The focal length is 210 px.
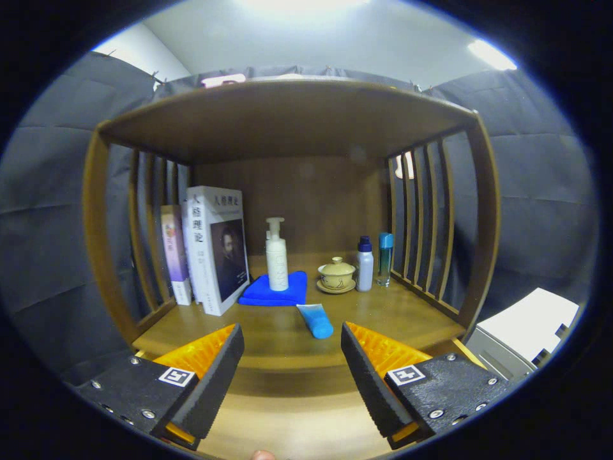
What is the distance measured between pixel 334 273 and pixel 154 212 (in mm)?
385

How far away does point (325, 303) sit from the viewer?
0.395 metres

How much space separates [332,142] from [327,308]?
0.378 meters

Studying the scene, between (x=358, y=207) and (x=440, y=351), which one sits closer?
(x=440, y=351)

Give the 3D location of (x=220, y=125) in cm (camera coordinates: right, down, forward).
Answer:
(-12.5, -18.3, 25.9)

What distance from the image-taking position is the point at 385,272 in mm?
468

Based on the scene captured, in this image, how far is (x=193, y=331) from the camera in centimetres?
27.0

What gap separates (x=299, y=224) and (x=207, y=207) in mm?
262

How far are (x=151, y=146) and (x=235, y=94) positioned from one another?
219 millimetres

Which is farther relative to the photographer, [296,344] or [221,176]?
[221,176]

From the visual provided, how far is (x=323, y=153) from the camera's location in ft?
1.583

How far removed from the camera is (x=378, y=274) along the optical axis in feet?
1.662

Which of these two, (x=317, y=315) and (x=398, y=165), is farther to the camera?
(x=398, y=165)

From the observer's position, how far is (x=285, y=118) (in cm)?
26.5

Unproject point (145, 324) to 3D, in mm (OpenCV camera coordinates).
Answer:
(-274, 184, 243)

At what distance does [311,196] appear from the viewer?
1.723ft

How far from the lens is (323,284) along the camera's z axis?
0.448 m

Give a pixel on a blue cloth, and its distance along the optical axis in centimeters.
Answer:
[273, 299], 39.3 centimeters
